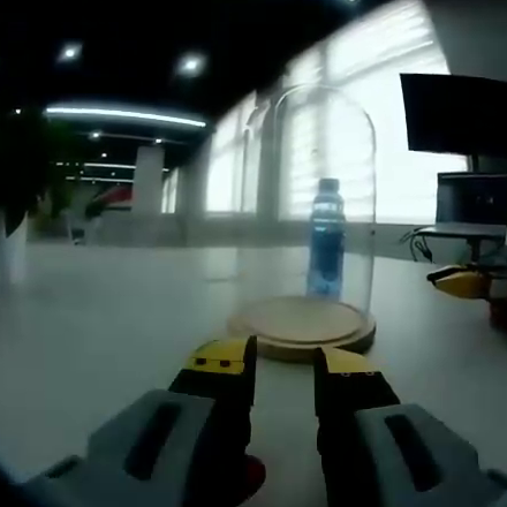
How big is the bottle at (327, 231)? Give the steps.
Physical size ≈ 12.5 cm
Edges: (323, 297), (331, 178)
Apparent size = √((331 − 323)² + (297 − 178)²) = 119 px
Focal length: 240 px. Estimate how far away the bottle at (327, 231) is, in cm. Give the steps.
Depth = focal length × physical size / apparent size = 240 × 12.5 / 119 = 25.2 cm
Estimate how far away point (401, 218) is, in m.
1.386
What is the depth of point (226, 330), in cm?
25.9
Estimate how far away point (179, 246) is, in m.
1.060
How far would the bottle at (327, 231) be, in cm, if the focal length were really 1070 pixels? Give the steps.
Depth = focal length × physical size / apparent size = 1070 × 12.5 / 119 = 112.4 cm
